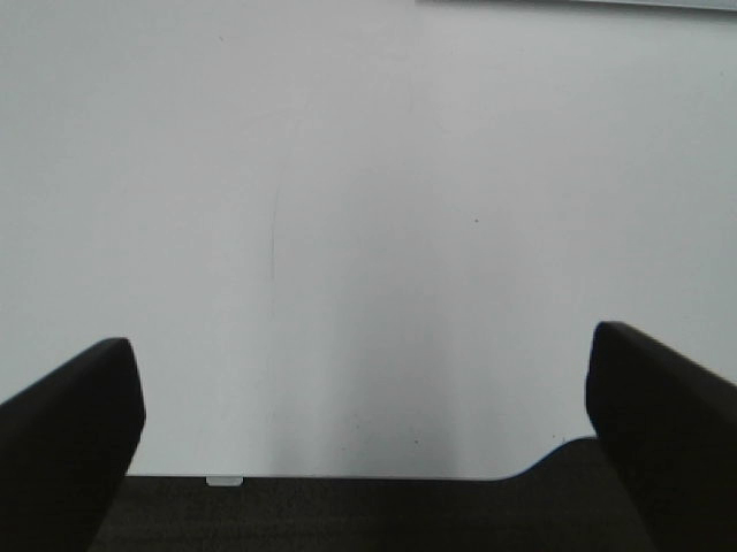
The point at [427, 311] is 0 mm above the table.
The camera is 329 mm above the table.
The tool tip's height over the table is 205 mm.
